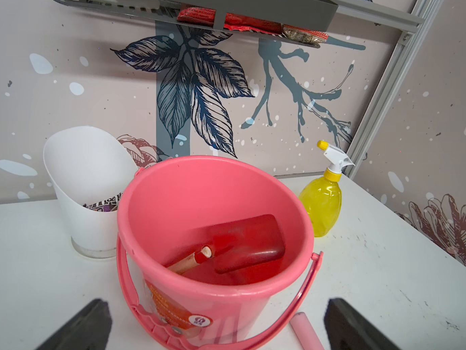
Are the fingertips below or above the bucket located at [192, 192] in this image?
below
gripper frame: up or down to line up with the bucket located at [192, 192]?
down
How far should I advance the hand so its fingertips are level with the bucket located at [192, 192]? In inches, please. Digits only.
9
